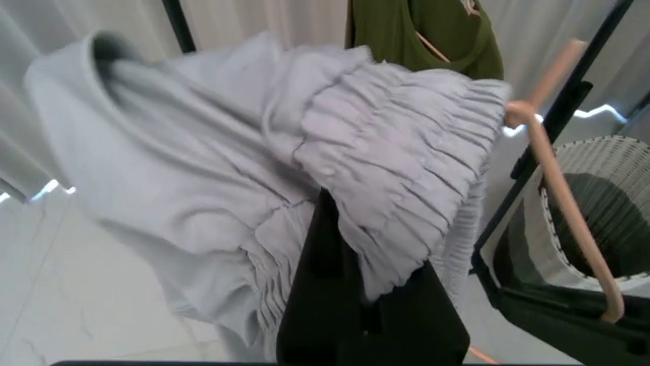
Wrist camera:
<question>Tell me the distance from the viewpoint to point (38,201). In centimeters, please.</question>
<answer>146.5</answer>
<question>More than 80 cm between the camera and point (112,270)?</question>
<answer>yes</answer>
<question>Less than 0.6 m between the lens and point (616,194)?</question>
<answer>no</answer>
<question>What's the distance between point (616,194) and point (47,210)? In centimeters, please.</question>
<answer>217.4</answer>
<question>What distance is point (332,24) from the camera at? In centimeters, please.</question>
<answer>114.6</answer>
